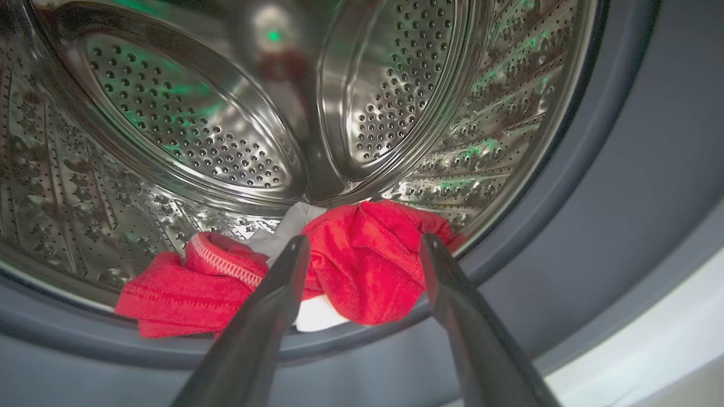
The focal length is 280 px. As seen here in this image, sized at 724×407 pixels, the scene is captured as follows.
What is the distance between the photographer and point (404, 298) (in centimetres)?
14.4

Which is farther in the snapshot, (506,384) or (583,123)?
(583,123)

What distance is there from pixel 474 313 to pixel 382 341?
11.4 cm

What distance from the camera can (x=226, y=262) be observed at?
16.0 cm

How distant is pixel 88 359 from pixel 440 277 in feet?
0.615

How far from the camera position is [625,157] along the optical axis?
9.5cm

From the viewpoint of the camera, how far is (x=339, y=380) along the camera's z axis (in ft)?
0.524

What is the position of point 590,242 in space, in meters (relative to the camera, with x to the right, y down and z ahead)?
(0.088, 0.015, 0.106)

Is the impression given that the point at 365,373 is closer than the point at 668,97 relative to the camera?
No

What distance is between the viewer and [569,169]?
0.116m

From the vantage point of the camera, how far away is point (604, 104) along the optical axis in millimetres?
102

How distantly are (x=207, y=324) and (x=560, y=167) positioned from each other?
19.2 centimetres

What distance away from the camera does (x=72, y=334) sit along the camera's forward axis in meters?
0.142

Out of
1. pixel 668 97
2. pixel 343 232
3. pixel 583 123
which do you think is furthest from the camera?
pixel 343 232

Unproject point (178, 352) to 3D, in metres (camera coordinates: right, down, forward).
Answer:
(-0.112, 0.091, 0.165)

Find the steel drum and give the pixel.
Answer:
[184, 128]

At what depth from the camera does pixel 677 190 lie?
82 millimetres

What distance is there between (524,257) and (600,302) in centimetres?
3.4
